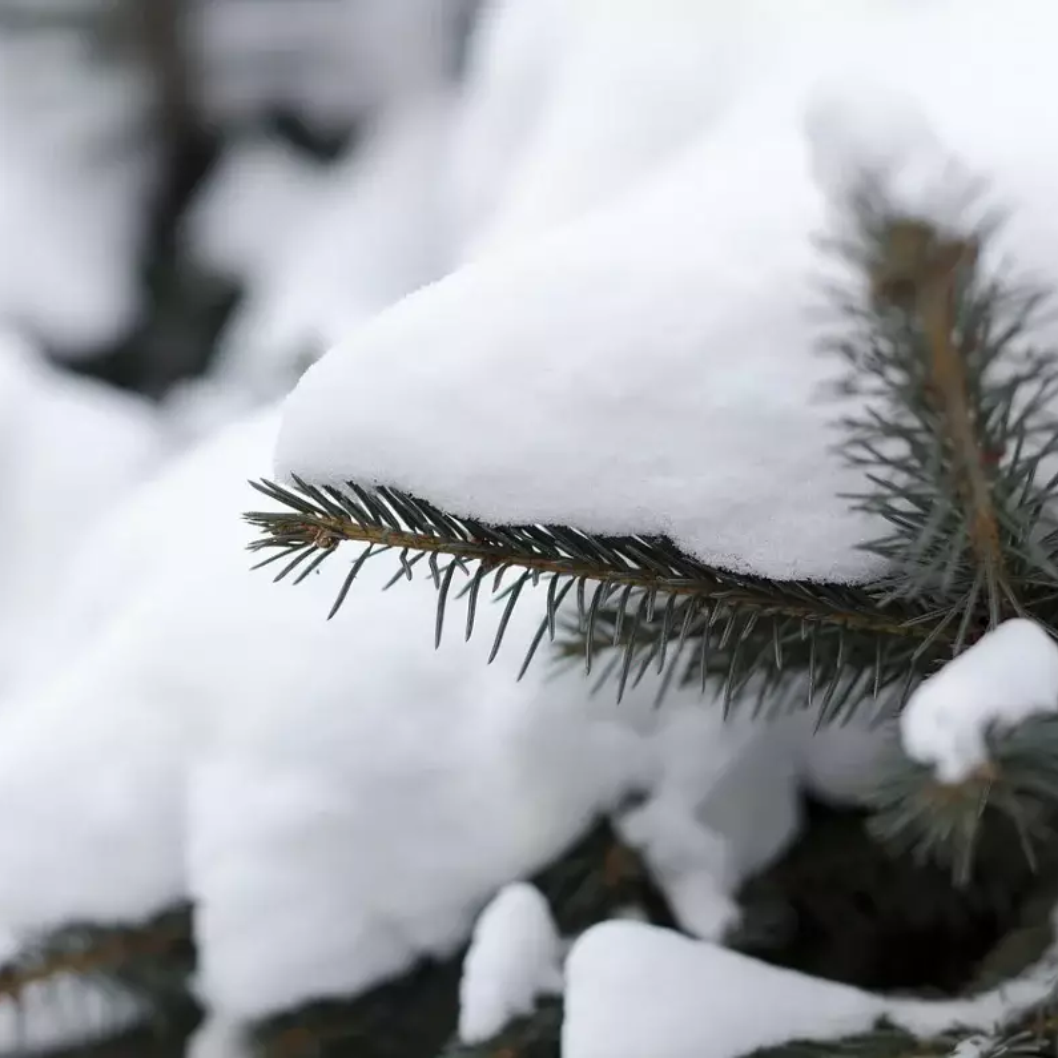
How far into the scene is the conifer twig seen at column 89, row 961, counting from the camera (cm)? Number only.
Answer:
41.3
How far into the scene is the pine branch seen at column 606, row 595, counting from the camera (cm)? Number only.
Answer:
32.5
